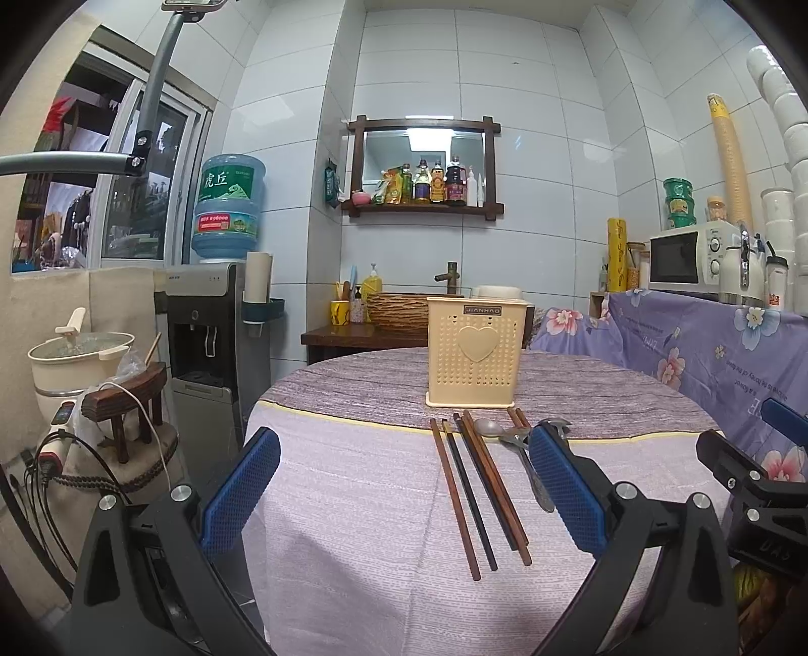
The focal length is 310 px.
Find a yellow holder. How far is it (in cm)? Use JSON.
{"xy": [473, 353], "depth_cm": 42.0}
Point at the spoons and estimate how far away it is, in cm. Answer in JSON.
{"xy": [516, 436], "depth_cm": 31.6}
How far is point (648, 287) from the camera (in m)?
0.993
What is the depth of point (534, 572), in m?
0.144
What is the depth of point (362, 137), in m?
1.344
